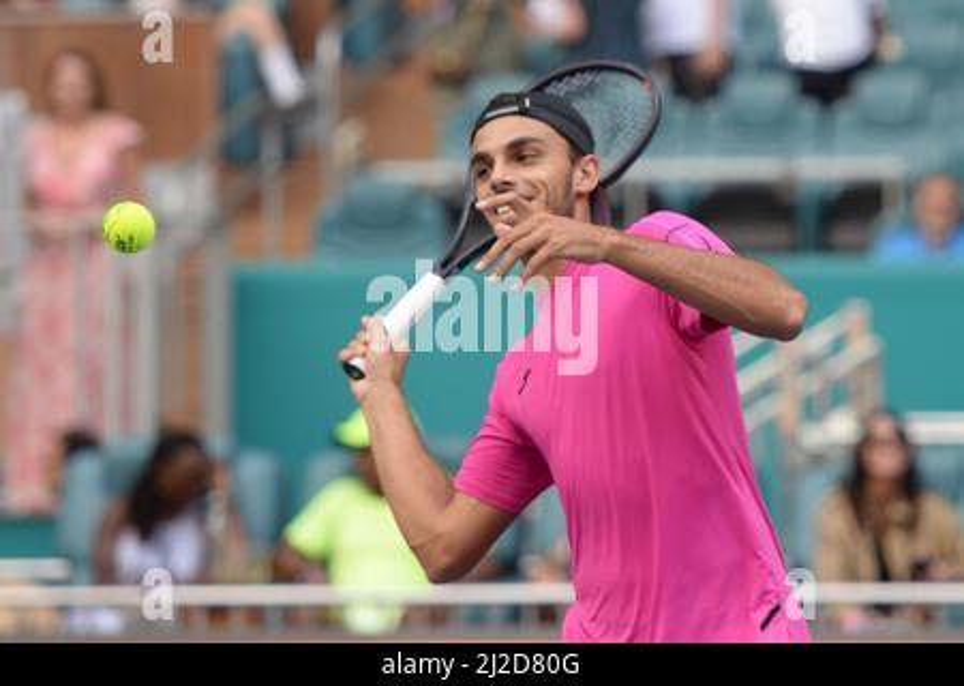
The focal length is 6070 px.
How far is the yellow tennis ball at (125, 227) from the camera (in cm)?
1002.3
